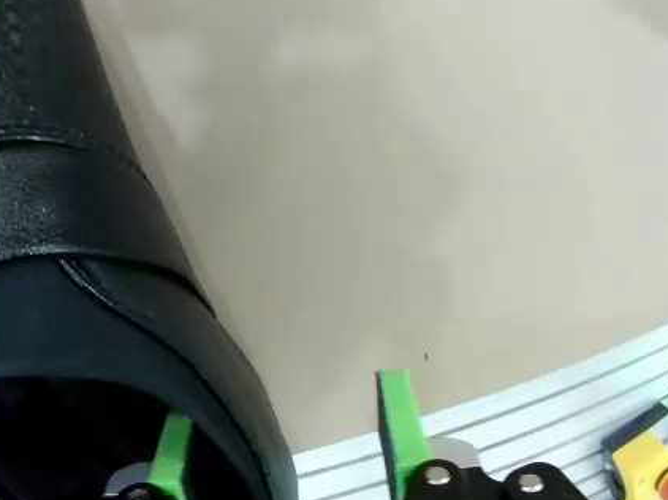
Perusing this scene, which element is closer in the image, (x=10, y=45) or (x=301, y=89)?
(x=10, y=45)

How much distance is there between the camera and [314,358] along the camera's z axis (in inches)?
8.22

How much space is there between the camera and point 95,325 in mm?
89

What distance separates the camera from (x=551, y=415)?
17.31 inches

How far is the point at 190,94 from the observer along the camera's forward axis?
167 mm

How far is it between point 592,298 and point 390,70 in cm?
13.3

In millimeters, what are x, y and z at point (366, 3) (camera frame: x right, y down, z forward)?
(11, -77, 169)

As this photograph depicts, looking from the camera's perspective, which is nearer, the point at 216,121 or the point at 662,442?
the point at 216,121

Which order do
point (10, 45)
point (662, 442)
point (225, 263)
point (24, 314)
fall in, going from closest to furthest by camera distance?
point (24, 314)
point (10, 45)
point (225, 263)
point (662, 442)

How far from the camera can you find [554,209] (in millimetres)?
211

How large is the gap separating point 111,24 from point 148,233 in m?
0.08

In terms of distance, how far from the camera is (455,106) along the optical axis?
187 millimetres

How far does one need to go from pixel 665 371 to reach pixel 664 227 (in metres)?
0.30

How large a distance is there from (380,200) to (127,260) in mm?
109

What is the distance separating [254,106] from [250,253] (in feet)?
0.16

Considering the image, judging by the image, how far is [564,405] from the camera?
43.9 centimetres

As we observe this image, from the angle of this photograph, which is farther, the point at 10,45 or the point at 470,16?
the point at 470,16

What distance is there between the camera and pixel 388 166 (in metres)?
0.19

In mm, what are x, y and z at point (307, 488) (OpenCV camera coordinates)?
(-18, 181, 412)

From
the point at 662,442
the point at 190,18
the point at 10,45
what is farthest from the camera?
the point at 662,442

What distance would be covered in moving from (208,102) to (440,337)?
12.3 cm

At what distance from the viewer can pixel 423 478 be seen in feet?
0.35

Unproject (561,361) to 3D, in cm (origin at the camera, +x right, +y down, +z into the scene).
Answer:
(10.2, 4.9, 24.0)
